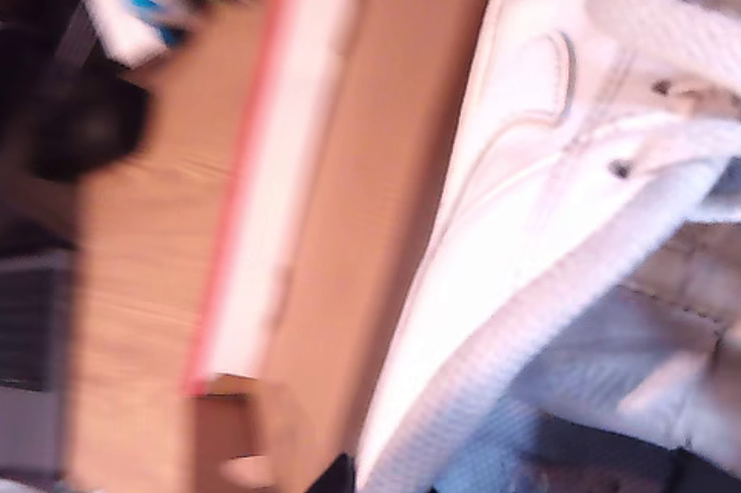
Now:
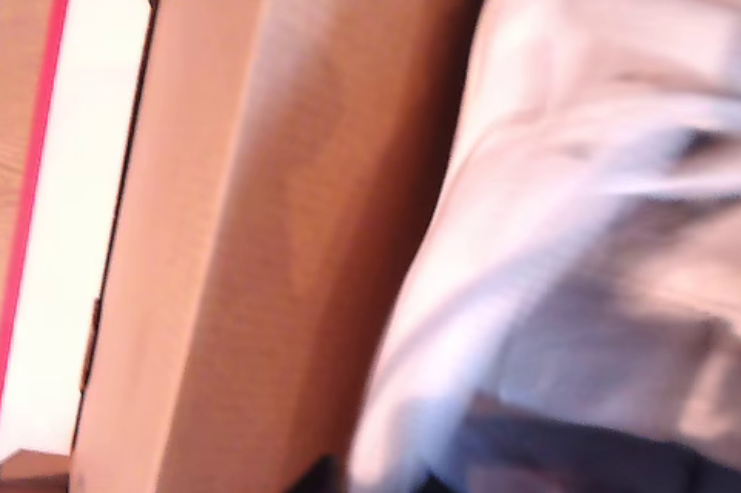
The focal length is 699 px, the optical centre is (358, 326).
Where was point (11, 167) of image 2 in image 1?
[221, 169]
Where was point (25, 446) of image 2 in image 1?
[228, 371]
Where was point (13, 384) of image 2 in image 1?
[218, 331]
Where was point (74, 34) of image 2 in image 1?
[285, 73]
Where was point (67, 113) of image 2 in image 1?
[276, 130]
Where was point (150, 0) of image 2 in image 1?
[340, 47]
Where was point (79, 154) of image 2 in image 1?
[281, 160]
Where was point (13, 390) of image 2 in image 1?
[218, 336]
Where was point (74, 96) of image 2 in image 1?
[282, 117]
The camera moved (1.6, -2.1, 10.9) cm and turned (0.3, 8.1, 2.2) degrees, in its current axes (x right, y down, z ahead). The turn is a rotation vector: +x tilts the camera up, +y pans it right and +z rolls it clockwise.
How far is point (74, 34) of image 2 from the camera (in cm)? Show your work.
Same point in image 1: (285, 73)
Lens distortion: small
With the camera's turn undone = (285, 73) rotated by (-0.3, -8.1, -2.2) degrees = (173, 76)
Disparity in x = 173 − 74 = 99 px
Pixels from centre = 173 − 358 = -185 px
Depth = (focal length × move right − pixels from centre × move ahead) ÷ disparity = (699 × 1.6 − (-185) × 10.9) ÷ 99 = (1118.4 − (-2016.5)) ÷ 99 = 3134.9 ÷ 99 = 31.7 cm
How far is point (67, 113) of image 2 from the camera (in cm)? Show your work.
Same point in image 1: (276, 130)
Lens distortion: small
With the camera's turn undone = (276, 130) rotated by (-0.3, -8.1, -2.2) degrees = (166, 134)
Disparity in x = 166 − 67 = 99 px
Pixels from centre = 166 − 358 = -192 px
Depth = (focal length × move right − pixels from centre × move ahead) ÷ disparity = (699 × 1.6 − (-192) × 10.9) ÷ 99 = (1118.4 − (-2092.8)) ÷ 99 = 3211.2 ÷ 99 = 32.4 cm
